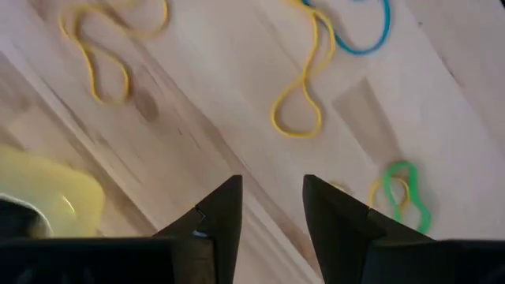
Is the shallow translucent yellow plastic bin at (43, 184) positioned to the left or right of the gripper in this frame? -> Left.
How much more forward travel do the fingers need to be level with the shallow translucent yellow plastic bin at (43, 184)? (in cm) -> Approx. 9.6 cm.
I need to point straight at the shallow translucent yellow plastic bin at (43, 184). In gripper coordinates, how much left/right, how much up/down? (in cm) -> 19.3 cm left, then 5.2 cm down.
